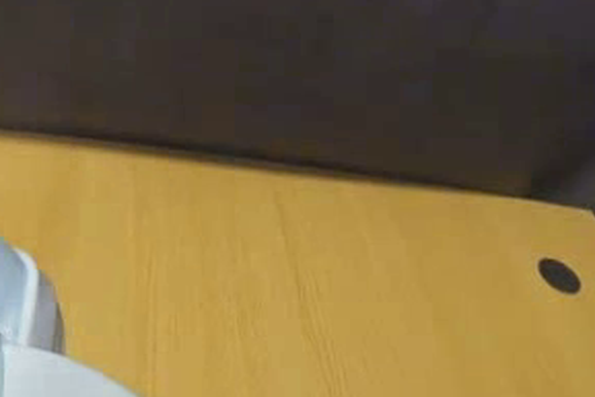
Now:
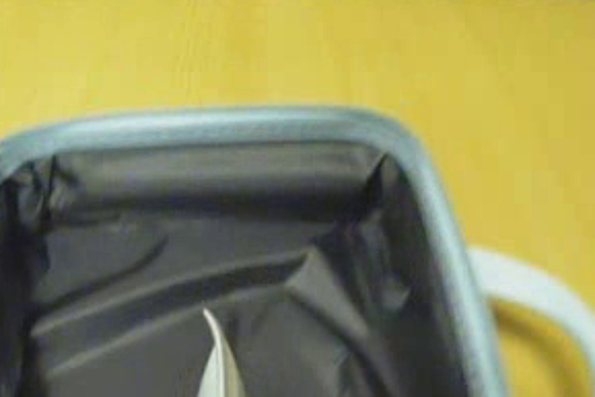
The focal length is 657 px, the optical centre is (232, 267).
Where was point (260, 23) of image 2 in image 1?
[69, 203]
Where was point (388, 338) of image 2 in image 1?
out of view
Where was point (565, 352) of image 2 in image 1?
out of view
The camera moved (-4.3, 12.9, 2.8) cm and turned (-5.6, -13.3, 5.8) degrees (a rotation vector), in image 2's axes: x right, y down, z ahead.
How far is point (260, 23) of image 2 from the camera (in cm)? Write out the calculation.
Match in image 1: (69, 203)
Lens distortion: too large to triangulate
Depth by eye ≈ 52.6 cm
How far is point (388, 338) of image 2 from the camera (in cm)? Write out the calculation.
Match in image 1: out of view, so can't triangulate
Depth by eye ≈ 29.9 cm
